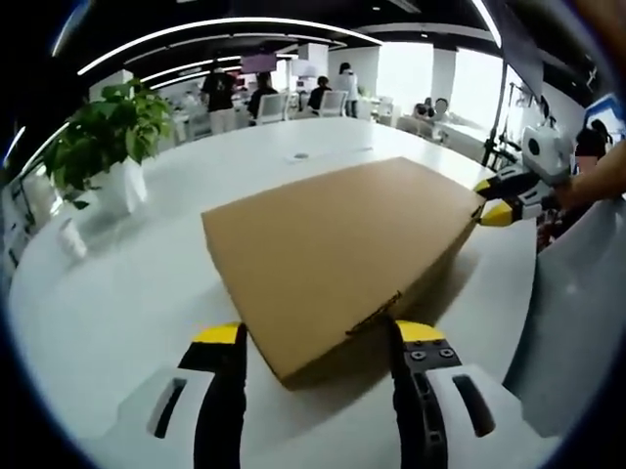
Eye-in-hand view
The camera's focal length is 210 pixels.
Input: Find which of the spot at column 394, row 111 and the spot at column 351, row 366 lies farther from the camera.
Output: The spot at column 394, row 111.
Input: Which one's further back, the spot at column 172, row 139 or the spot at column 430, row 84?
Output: The spot at column 430, row 84.
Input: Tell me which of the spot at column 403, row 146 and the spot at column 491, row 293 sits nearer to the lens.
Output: The spot at column 491, row 293.
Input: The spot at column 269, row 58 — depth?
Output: 2.36 meters.
